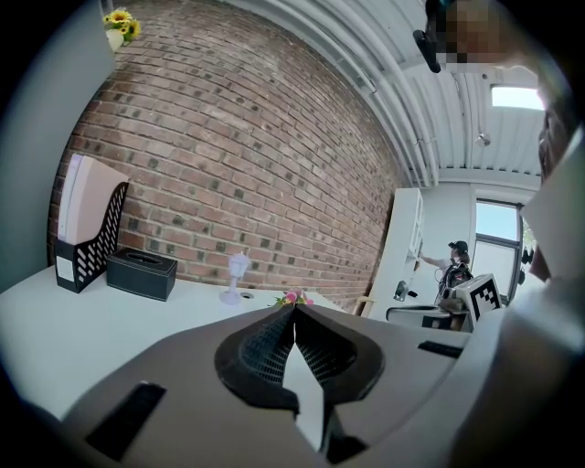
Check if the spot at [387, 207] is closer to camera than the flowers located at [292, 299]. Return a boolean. False
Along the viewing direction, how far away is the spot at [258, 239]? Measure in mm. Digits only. 628
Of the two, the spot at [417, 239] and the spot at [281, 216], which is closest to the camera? spot at [281, 216]
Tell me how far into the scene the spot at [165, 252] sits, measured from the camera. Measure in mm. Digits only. 420
